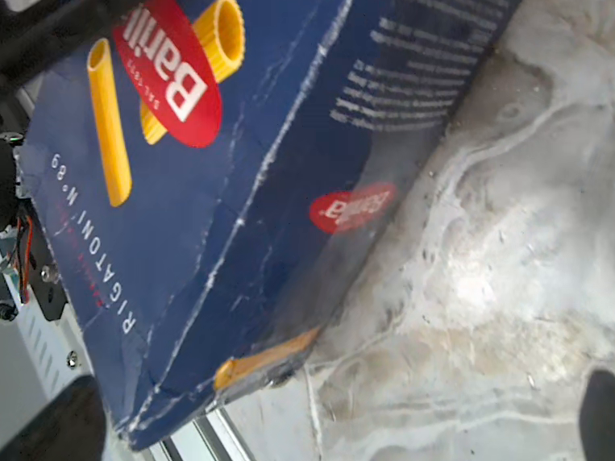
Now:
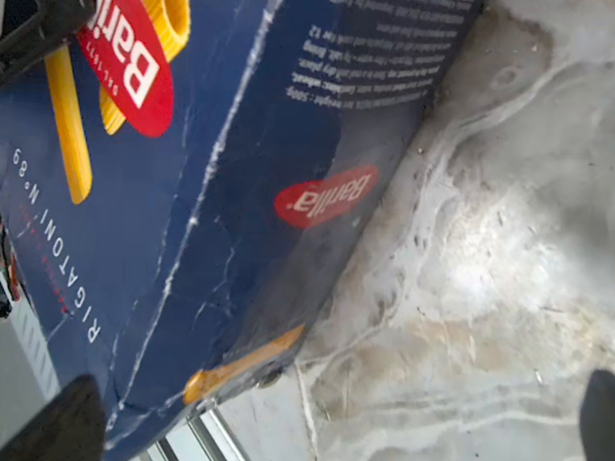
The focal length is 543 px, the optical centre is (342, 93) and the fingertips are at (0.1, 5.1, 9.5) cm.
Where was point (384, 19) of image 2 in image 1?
[413, 57]
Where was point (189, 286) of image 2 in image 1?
[230, 280]
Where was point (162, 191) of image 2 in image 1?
[205, 196]
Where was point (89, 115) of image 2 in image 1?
[130, 126]
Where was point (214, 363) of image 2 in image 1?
[244, 352]
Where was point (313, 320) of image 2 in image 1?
[325, 325]
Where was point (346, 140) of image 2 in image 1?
[373, 159]
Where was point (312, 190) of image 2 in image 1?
[342, 200]
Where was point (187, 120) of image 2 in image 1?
[235, 134]
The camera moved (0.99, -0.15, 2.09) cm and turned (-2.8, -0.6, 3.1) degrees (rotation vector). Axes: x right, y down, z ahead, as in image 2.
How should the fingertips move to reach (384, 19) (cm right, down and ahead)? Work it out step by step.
In image 1: (413, 57)
Lens distortion: small
Corrected for the turn = (413, 57) rotated by (2.8, 0.6, -3.1) degrees = (416, 26)
Disparity in x = 416 − 384 = 32 px
Pixels from centre = 416 − 342 = 74 px
Depth = (focal length × move right − pixels from centre × move ahead) ÷ disparity = (543 × 0.99 − 74 × 2.09) ÷ 32 = (537.57 − 154.66) ÷ 32 = 382.91 ÷ 32 = 12.0 cm
Right of the camera = (x − centre x) × depth ÷ focal length = (384 − 342) × 12.0 ÷ 543 = 0.9 cm
Down from the camera = (y − centre y) × depth ÷ focal length = (19 − 93) × 12.0 ÷ 543 = -1.6 cm
Offset = (right, down, depth) − fingertips = (0.9, -1.6, 12.0) − (0.1, 5.1, 9.5) = (0.8, -6.7, 2.5) cm
Would the fingertips close on that exact spot? no
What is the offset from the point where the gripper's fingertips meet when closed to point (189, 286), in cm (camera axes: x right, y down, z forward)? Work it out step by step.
In image 1: (230, 280)
Lens distortion: small
Corrected for the turn = (230, 280) rotated by (2.8, 0.6, -3.1) degrees = (247, 256)
Disparity in x = 247 − 189 = 58 px
Pixels from centre = 247 − 342 = -95 px
Depth = (focal length × move right − pixels from centre × move ahead) ÷ disparity = (543 × 0.99 − (-95) × 2.09) ÷ 58 = (537.57 − (-198.55)) ÷ 58 = 736.12 ÷ 58 = 12.7 cm
Right of the camera ≈ -3.6 cm
Down from the camera ≈ 4.2 cm
Offset = (right, down, depth) − fingertips = (-3.6, 4.2, 12.7) − (0.1, 5.1, 9.5) = (-3.7, -0.9, 3.2) cm
Would the fingertips close on that exact spot? no
